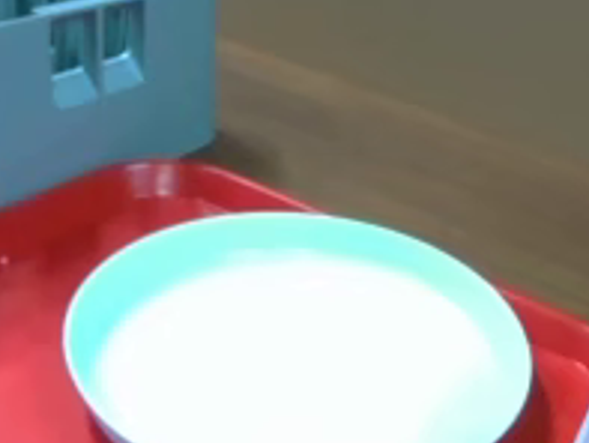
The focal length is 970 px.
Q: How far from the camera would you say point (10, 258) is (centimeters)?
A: 46.7 centimeters.
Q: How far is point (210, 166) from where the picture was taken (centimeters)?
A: 53.7 centimeters.
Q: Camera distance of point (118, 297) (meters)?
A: 0.428 meters.
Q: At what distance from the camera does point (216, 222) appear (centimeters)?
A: 46.9 centimeters.
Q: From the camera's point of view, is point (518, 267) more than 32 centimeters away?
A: Yes.
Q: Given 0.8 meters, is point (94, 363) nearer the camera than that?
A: Yes.
